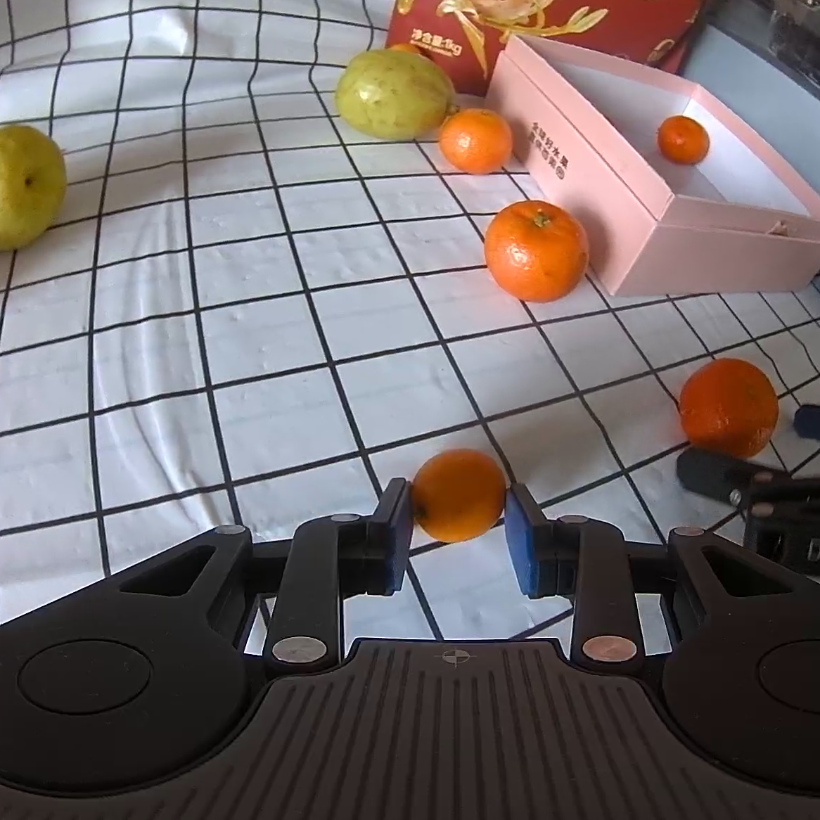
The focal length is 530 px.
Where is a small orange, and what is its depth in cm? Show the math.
Pixel: (458, 488)
Edges: (458, 449), (458, 541)
Apparent span = 541 - 449 = 92 px
Actual span ≈ 2.6 cm
Depth = focal length * actual span / apparent span = 530 * 2.6 / 92 = 15.0 cm
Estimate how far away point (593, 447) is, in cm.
20.3
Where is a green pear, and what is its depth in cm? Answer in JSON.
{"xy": [20, 170], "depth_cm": 15.8}
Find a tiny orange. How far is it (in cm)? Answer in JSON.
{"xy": [684, 142], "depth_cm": 37.8}
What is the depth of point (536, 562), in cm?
10.2
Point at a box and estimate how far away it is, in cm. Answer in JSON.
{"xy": [735, 221], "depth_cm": 23.9}
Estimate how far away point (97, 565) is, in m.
0.129
